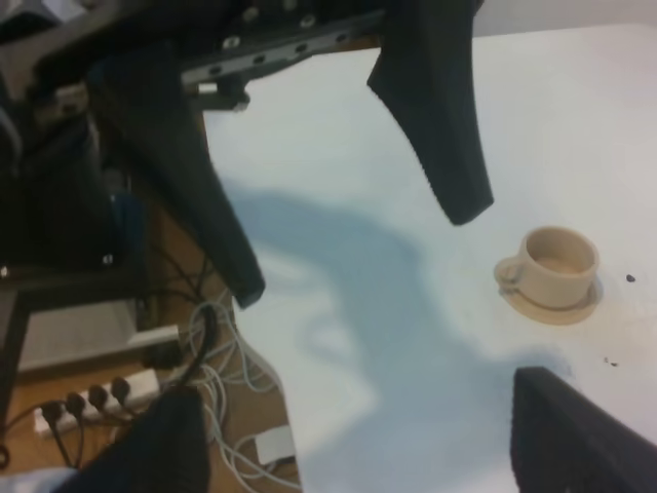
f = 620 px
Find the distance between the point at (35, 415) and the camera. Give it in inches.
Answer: 48.9
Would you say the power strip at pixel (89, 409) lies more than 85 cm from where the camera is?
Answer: Yep
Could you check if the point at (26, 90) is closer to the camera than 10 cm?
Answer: Nope
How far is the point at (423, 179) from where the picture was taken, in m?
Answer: 0.594
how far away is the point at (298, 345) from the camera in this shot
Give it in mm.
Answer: 458
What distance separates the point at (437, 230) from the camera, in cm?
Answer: 54.5
